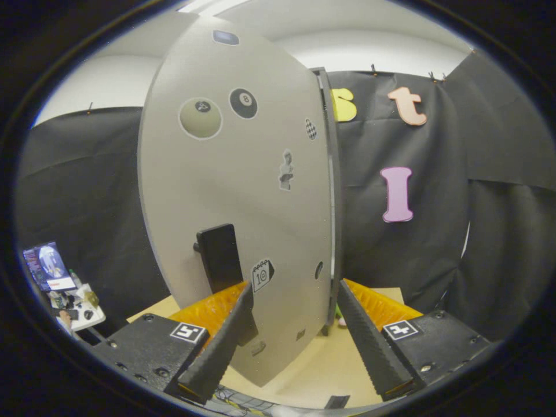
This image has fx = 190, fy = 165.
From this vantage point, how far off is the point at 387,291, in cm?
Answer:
About 79.3 cm.
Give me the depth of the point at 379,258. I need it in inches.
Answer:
About 36.5 in.
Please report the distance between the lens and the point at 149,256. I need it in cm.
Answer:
About 106.4 cm.
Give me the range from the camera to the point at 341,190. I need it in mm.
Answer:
About 408 mm.
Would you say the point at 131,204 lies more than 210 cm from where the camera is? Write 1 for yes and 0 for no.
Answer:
0
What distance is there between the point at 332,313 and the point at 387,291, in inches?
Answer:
About 21.9 in.
